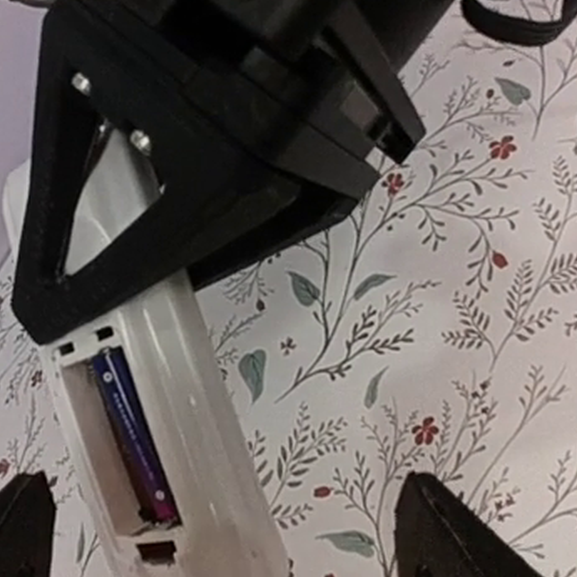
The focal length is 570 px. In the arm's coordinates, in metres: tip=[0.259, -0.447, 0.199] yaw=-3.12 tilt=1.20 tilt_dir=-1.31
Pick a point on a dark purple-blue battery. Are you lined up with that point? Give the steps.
Dark purple-blue battery: pixel (111, 368)
Spot straight below the gripper: (437, 558)
Gap right in the picture: about -0.033 m
Gap up in the picture: about 0.037 m
Picture right, in the arm's axes = (cos(yaw), sin(yaw)) = (cos(-3.12), sin(-3.12)) = (-1.000, -0.022)
Picture up, in the arm's axes = (-sin(yaw), cos(yaw)) = (0.022, -1.000)
Move = gap right * picture right + gap up * picture up = -0.033 * (-1.000, -0.022) + 0.037 * (0.022, -1.000) = (0.034, -0.036) m
Goal = tip + move = (0.259, -0.447) + (0.034, -0.036) = (0.293, -0.483) m
Distance to move = sqrt(0.034^2 + (-0.036)^2) = 0.050 m
Lined up (within 0.02 m)? 0.050 >= 0.02, so no
